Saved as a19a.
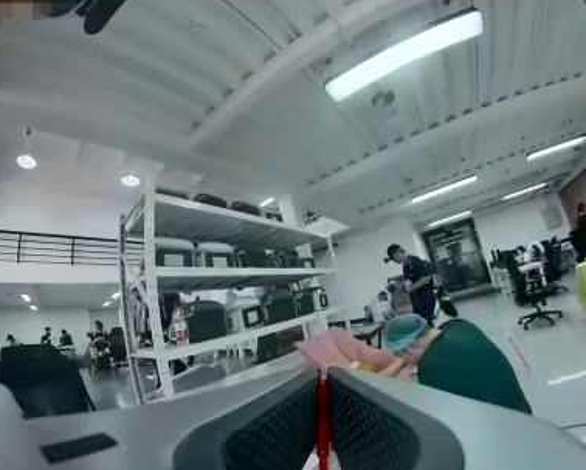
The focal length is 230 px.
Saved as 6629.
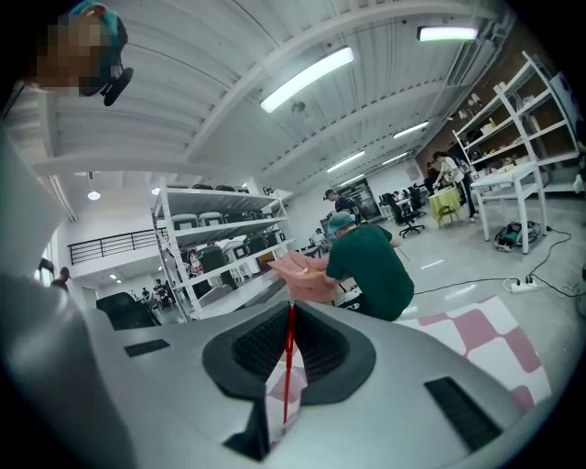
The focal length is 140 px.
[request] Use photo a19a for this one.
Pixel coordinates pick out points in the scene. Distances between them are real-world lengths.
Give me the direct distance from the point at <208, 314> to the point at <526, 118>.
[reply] Approx. 4.6 m
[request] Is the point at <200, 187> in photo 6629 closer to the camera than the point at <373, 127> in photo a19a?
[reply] Yes
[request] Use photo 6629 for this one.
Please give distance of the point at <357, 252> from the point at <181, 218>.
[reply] Approx. 1.7 m
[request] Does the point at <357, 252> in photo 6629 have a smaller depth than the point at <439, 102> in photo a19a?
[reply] Yes
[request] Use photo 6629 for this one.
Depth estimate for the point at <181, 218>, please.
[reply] Approx. 1.2 m
